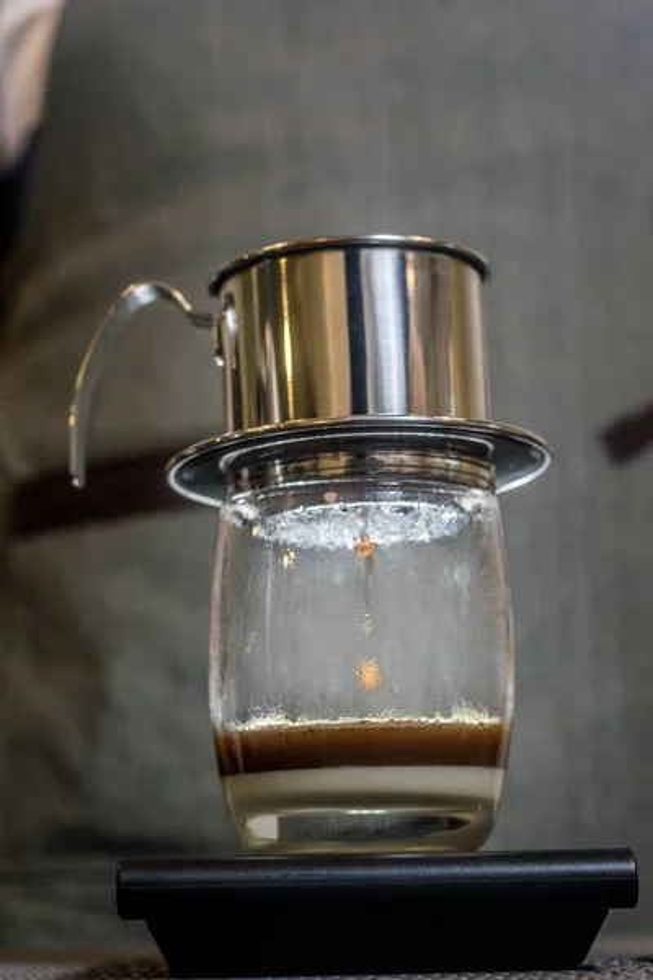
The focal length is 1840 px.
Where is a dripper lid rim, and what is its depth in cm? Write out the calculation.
Location: (350, 242)
Edge pixels: (209, 281), (484, 255)
Span in pixels = sqrt((484 - 209)**2 + (281 - 255)**2) = 276 px
Real span ~ 6.7 cm
Depth = focal length * real span / span in pixels = 1840 * 6.7 / 276 = 44.7 cm
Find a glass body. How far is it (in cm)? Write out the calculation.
Location: (361, 662)
Edge pixels: (361, 469), (361, 848)
Span in pixels = 848 - 469 = 379 px
Real span ~ 8.9 cm
Depth = focal length * real span / span in pixels = 1840 * 8.9 / 379 = 43.2 cm
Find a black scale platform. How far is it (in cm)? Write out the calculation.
Location: (377, 913)
Edge pixels: (123, 913), (632, 904)
Span in pixels = sqrt((632 - 123)**2 + (913 - 904)**2) = 509 px
Real span ~ 10.5 cm
Depth = focal length * real span / span in pixels = 1840 * 10.5 / 509 = 38.0 cm
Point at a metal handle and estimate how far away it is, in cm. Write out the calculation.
Location: (103, 348)
Edge pixels: (69, 471), (167, 285)
Span in pixels = sqrt((167 - 69)**2 + (471 - 285)**2) = 210 px
Real span ~ 5.5 cm
Depth = focal length * real span / span in pixels = 1840 * 5.5 / 210 = 48.2 cm
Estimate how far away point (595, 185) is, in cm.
56.7
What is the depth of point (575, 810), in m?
0.53
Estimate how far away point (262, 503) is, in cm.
44.9
